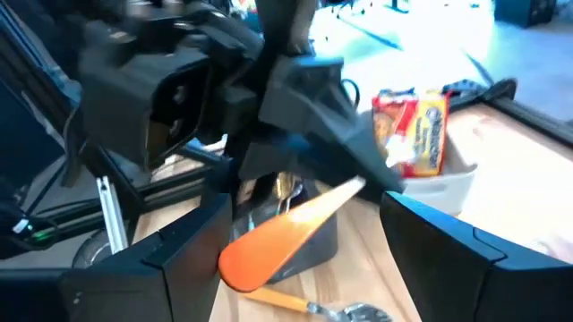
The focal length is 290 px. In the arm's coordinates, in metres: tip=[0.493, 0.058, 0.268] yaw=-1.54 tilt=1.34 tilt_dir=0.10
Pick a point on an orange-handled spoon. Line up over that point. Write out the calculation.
Orange-handled spoon: at (268, 243)
Where the gripper would land: (313, 208)
Error right in the picture ≈ -0.015 m
Error up in the picture ≈ -0.018 m
Picture right, in the arm's axes = (cos(yaw), sin(yaw)) = (cos(-1.54), sin(-1.54)) = (0.031, -1.000)
Picture up, in the arm's axes = (-sin(yaw), cos(yaw)) = (1.000, 0.031)
Move = error right * picture right + error up * picture up = -0.015 * (0.031, -1.000) + (-0.018) * (1.000, 0.031) = (-0.018, 0.014) m
Goal = tip + move = (0.493, 0.058) + (-0.018, 0.014) = (0.475, 0.072) m
Length of the move = sqrt((-0.018)^2 + 0.014^2) = 0.023 m
Already lined up (within 0.02 m)? 0.023 >= 0.02, so no
